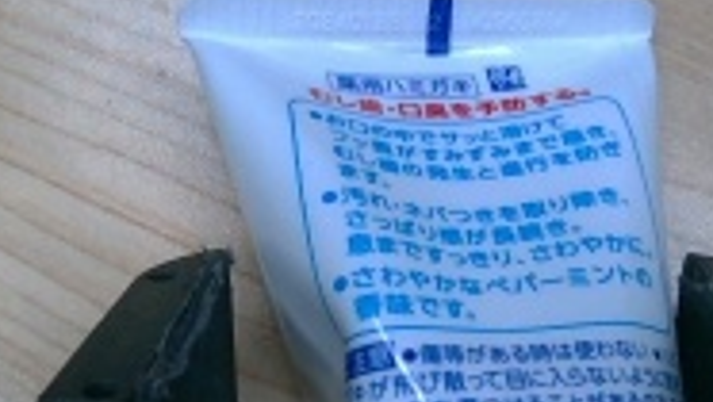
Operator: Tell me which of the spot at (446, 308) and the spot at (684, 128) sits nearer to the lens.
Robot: The spot at (446, 308)
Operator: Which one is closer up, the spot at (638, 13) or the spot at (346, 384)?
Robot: The spot at (346, 384)
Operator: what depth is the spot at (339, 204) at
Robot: 8.8 cm
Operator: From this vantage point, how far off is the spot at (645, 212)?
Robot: 9.4 cm
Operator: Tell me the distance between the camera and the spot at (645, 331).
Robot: 8.4 cm
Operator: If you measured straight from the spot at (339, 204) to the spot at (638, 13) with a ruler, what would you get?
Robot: 5.2 cm
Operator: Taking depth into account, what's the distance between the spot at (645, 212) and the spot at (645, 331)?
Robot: 1.6 cm
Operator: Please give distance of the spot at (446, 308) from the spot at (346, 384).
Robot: 1.2 cm
